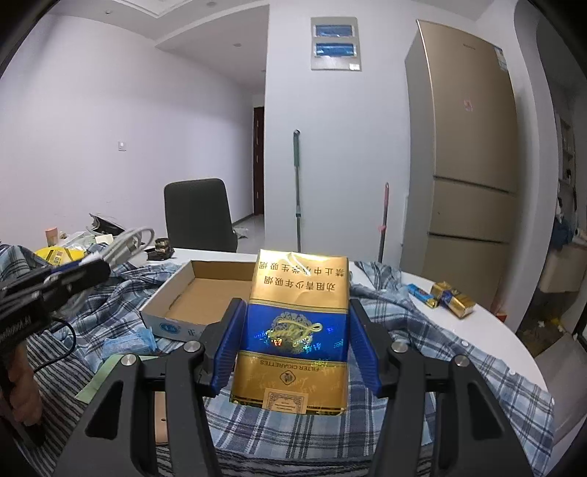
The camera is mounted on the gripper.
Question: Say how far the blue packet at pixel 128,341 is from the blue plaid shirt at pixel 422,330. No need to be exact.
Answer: 36 centimetres

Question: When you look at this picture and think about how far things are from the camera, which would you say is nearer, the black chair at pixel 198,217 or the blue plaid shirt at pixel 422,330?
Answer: The blue plaid shirt

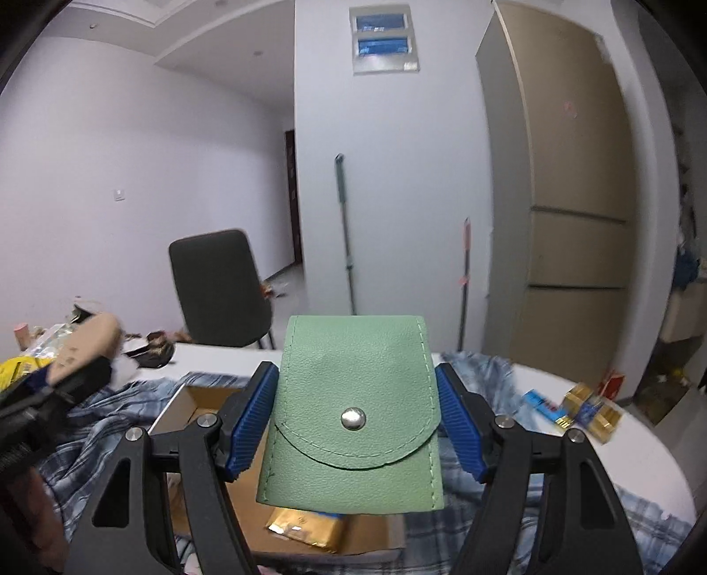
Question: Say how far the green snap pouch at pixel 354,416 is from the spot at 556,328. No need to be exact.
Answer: 99 centimetres

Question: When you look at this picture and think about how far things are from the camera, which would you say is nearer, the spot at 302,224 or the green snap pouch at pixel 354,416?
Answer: The green snap pouch at pixel 354,416

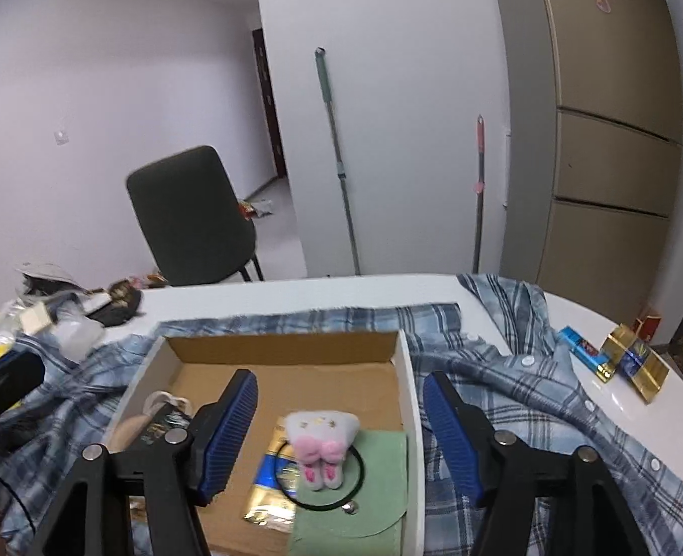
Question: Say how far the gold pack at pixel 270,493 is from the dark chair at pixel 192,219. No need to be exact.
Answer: 101 centimetres

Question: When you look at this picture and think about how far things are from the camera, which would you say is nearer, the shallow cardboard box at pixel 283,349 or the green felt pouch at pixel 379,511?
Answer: The green felt pouch

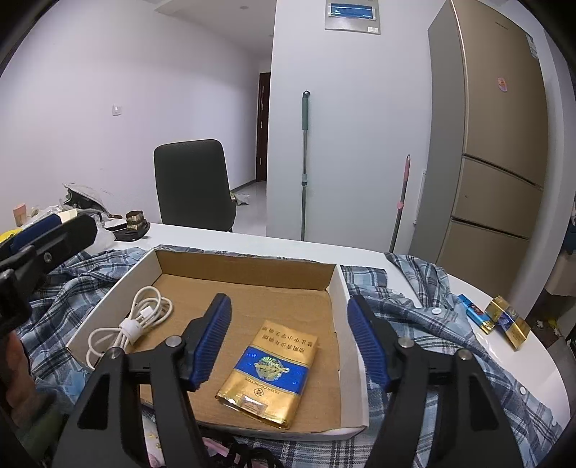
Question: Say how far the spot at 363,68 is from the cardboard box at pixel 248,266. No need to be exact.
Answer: 128 centimetres

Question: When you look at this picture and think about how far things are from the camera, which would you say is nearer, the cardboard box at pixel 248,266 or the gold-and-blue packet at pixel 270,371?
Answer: The gold-and-blue packet

